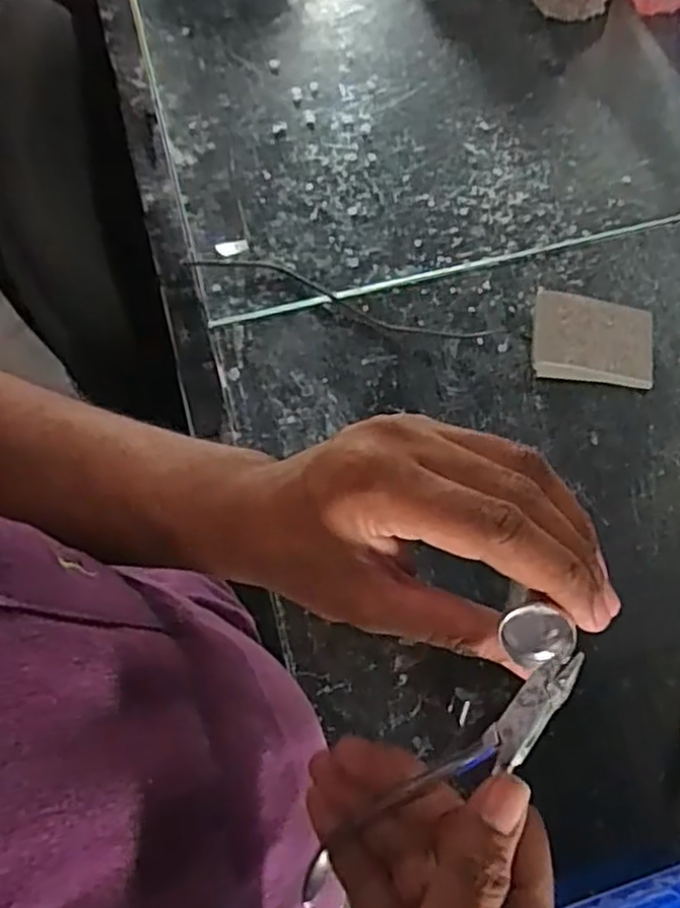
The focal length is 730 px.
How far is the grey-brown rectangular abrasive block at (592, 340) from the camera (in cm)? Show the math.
Endpoints: (531, 340), (653, 340)
True size ≈ 10.2 cm
Apparent size = 653 − 531 = 122 px
Distance = focal length × true size / apparent size = 730 × 10.2 / 122 = 61.0 cm
